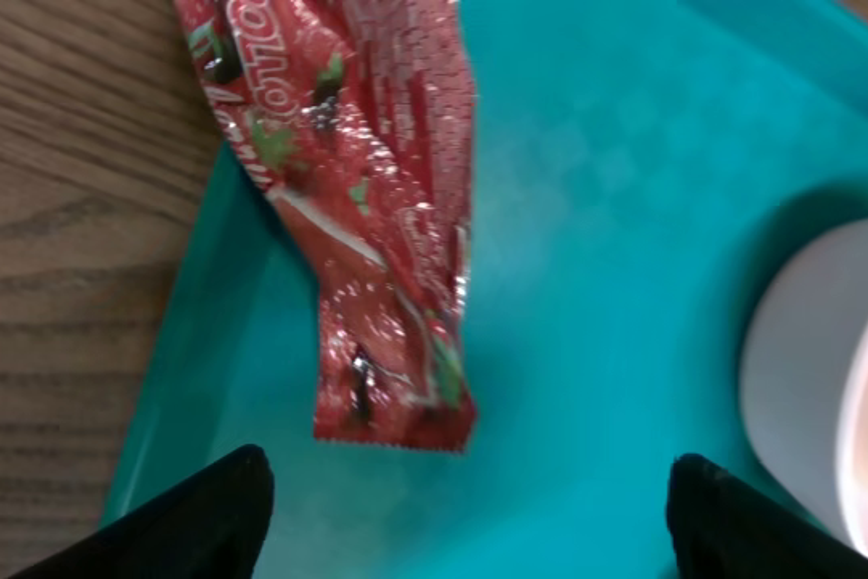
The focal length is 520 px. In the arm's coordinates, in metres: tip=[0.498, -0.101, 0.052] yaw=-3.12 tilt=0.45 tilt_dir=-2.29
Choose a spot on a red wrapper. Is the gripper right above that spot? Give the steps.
Red wrapper: at (336, 78)
Spot straight below the gripper: (426, 412)
Offset right in the picture ≈ -0.019 m
Offset up in the picture ≈ 0.076 m
Picture right, in the arm's axes = (cos(yaw), sin(yaw)) = (cos(-3.12), sin(-3.12)) = (-1.000, -0.022)
Picture up, in the arm's axes = (-sin(yaw), cos(yaw)) = (0.022, -1.000)
Move = offset right · picture right + offset up · picture up = -0.019 · (-1.000, -0.022) + 0.076 · (0.022, -1.000) = (0.021, -0.076) m
Goal = tip + move = (0.498, -0.101) + (0.021, -0.076) = (0.519, -0.177) m
Length of the move = √(0.021² + (-0.076)²) = 0.079 m
Lined up (within 0.02 m)? 0.079 ≥ 0.02, so no
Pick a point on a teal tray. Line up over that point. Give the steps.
Teal tray: at (704, 127)
Spot straight below the gripper: (426, 412)
Offset right in the picture ≈ 0.091 m
Offset up in the picture ≈ 0.075 m
Picture right, in the arm's axes = (cos(yaw), sin(yaw)) = (cos(-3.12), sin(-3.12)) = (-1.000, -0.022)
Picture up, in the arm's axes = (-sin(yaw), cos(yaw)) = (0.022, -1.000)
Move = offset right · picture right + offset up · picture up = 0.091 · (-1.000, -0.022) + 0.075 · (0.022, -1.000) = (-0.089, -0.077) m
Goal = tip + move = (0.498, -0.101) + (-0.089, -0.077) = (0.409, -0.178) m
Length of the move = √((-0.089)² + (-0.077)²) = 0.118 m
Lined up before the move (within 0.02 m)? 0.118 ≥ 0.02, so no
